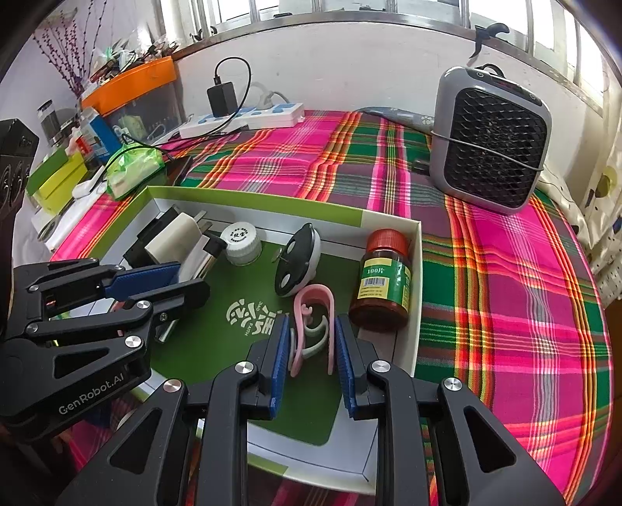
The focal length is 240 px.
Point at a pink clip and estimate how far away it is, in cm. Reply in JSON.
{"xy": [314, 294], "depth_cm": 13.2}
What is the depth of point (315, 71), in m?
0.363
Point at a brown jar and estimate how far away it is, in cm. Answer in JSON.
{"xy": [379, 308], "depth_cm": 11.1}
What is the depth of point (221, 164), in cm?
27.4
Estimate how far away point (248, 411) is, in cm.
6.6
